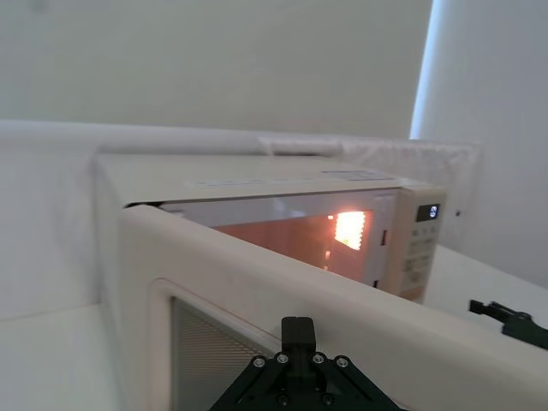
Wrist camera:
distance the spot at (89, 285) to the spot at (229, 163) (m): 0.31
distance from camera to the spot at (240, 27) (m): 0.68
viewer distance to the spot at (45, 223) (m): 0.50
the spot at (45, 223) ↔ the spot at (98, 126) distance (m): 0.16
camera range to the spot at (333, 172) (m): 0.51
